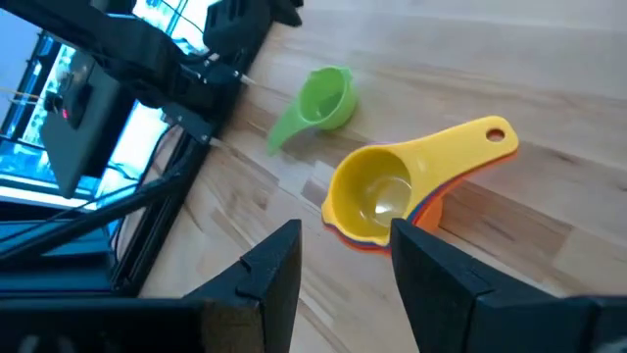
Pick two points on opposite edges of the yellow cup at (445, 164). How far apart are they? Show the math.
Actual size ≈ 14.4 cm
Endpoints: (325, 224), (514, 131)
Size in pixels = √((514 − 325)² + (224 − 131)²) = 211 px
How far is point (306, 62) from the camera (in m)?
0.42
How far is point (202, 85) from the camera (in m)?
0.47
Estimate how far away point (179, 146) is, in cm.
53.0
